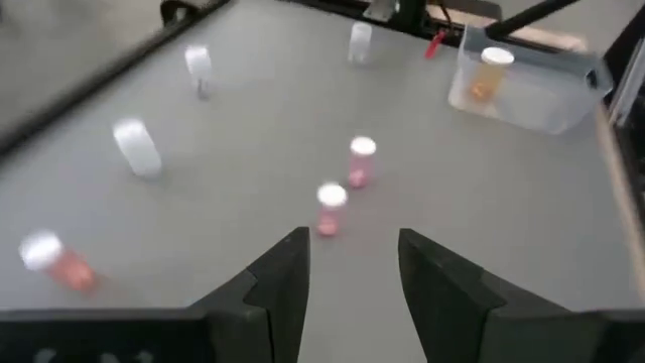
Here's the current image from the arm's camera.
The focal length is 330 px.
When you look at this picture and think about how far things are from the camera, which would you say is nearer, the surface at (442, 169) or the surface at (435, 23)? Answer in a sentence.
Between the surface at (435, 23) and the surface at (442, 169), the nearer to the camera turns out to be the surface at (442, 169).
The surface at (519, 18) further away than the surface at (124, 297)?
Yep.
What's the z-distance of the surface at (498, 72) from the camera? Answer in a sentence.
The image puts the surface at (498, 72) at a depth of 44.4 cm.
How far away from the viewer does the surface at (476, 41) sit? Answer in a sentence.
The distance between the camera and the surface at (476, 41) comes out to 55.8 cm.
Can you tell how far the surface at (190, 29) is from the camera? Answer in a sentence.
Looking through the camera, the surface at (190, 29) is about 60.3 cm away.
Find the real distance, not the image one, between the surface at (498, 72) and the surface at (519, 18). Answer in a sentence.
distance from the surface at (498, 72) to the surface at (519, 18) is roughly 18.0 cm
